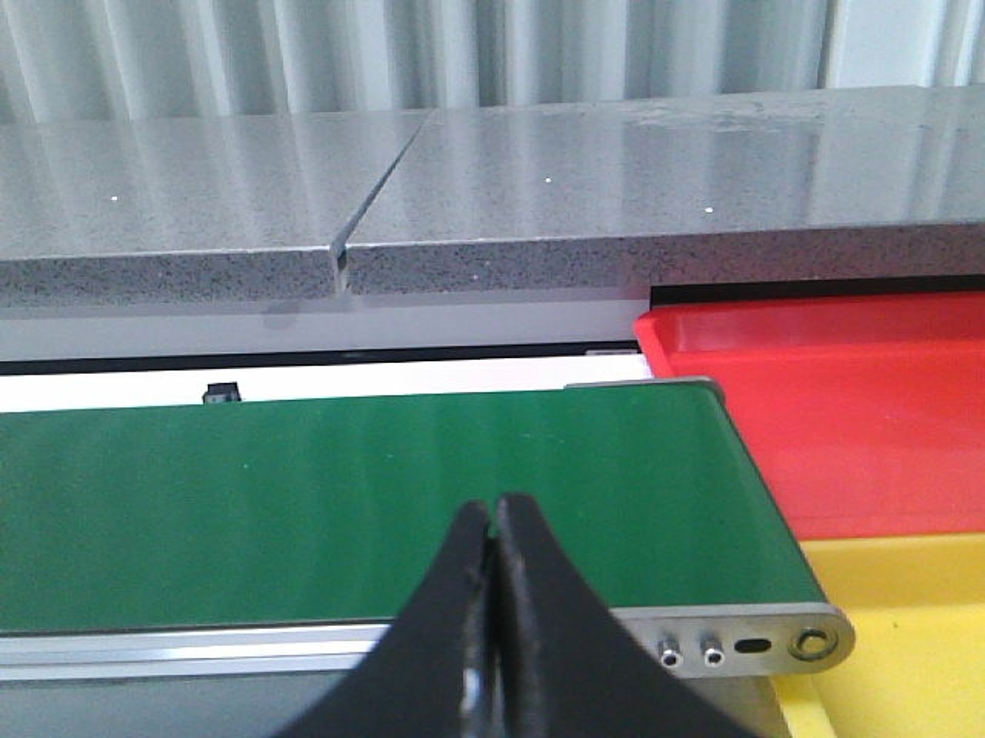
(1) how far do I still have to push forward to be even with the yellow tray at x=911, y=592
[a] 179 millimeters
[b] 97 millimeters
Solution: [a]
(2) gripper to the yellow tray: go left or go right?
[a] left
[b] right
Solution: [b]
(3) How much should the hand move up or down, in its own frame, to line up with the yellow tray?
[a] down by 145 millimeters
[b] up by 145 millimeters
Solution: [a]
